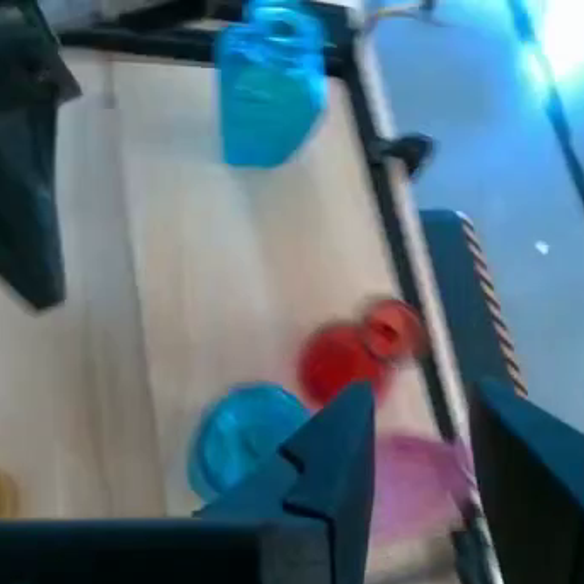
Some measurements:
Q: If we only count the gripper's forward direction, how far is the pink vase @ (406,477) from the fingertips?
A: ~162 mm
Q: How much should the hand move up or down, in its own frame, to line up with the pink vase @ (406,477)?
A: down: 144 mm
